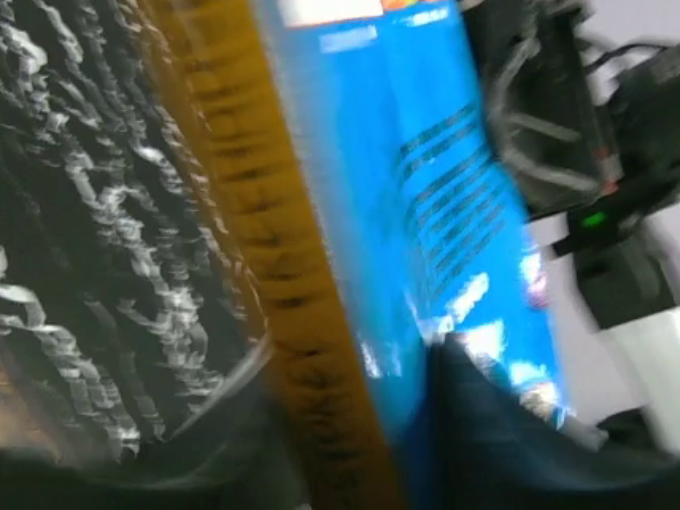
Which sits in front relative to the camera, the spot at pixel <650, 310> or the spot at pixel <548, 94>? The spot at pixel <548, 94>
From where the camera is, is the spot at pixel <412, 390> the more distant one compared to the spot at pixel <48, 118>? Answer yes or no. No
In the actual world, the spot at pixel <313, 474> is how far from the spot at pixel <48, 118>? 51.9 centimeters
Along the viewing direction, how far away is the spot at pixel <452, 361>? 11.6 centimeters
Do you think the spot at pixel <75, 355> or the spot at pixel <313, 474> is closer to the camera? The spot at pixel <313, 474>
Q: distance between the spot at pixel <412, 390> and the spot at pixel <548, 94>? 18.0 centimeters
